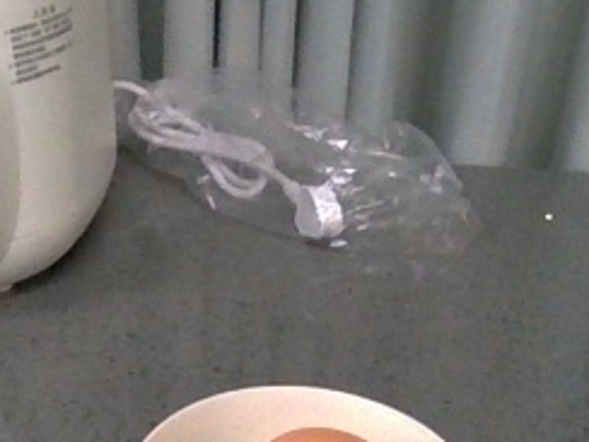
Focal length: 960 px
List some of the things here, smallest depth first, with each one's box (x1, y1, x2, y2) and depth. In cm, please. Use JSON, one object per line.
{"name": "clear plastic bag", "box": [116, 72, 480, 256], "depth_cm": 61.7}
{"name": "white power cord", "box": [113, 80, 343, 239], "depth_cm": 61.9}

